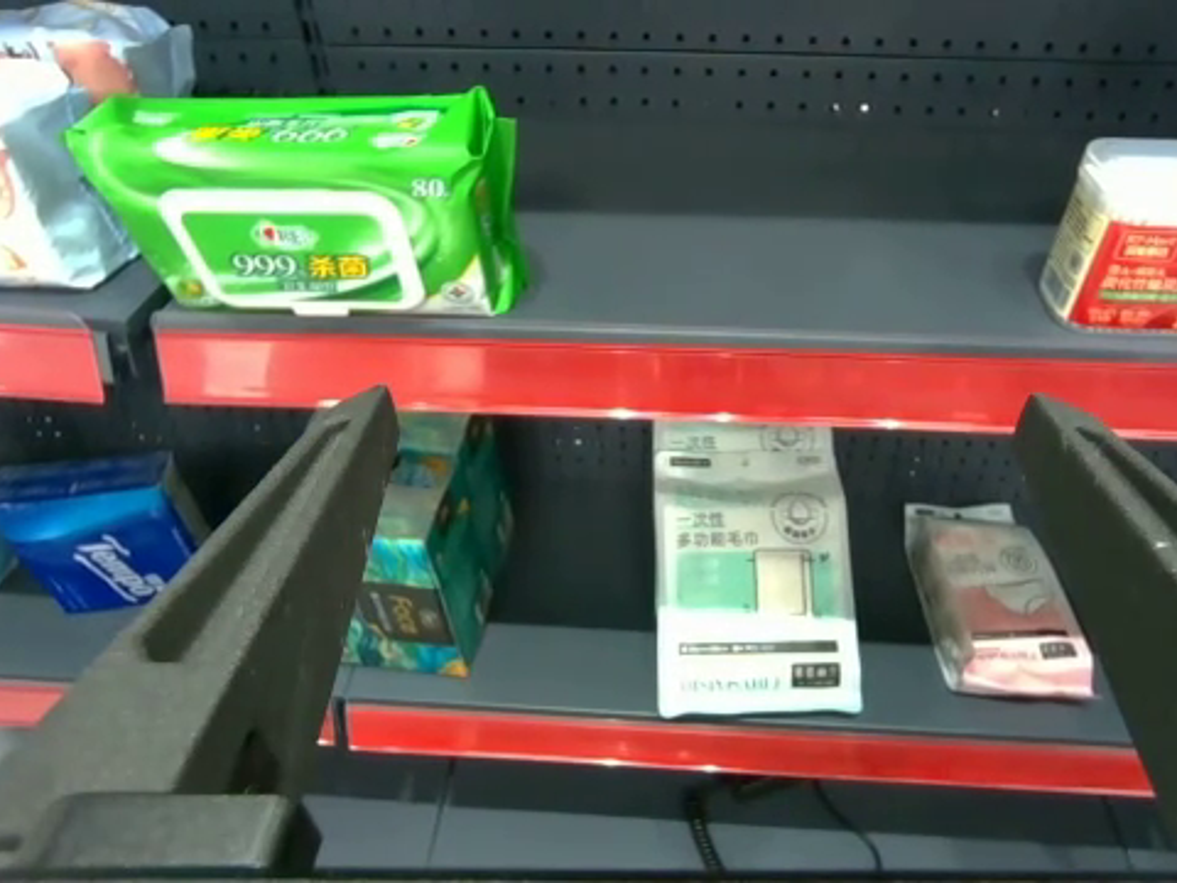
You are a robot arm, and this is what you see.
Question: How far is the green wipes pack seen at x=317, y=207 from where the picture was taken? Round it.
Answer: 37 centimetres.

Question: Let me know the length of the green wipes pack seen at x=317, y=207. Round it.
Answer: 19 centimetres.

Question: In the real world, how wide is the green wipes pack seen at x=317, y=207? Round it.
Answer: 10 centimetres.

